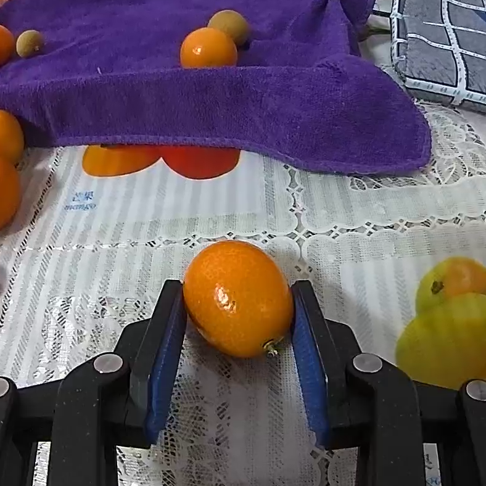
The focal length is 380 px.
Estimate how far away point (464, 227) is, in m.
0.14
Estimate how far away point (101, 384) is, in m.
0.07
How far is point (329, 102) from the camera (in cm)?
14.6
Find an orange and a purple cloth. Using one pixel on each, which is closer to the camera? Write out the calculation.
Orange: pixel (235, 291), depth: about 10.2 cm
Purple cloth: pixel (300, 98), depth: about 14.9 cm
Compare the depths: 10.2 < 14.9
Closer to the camera: orange
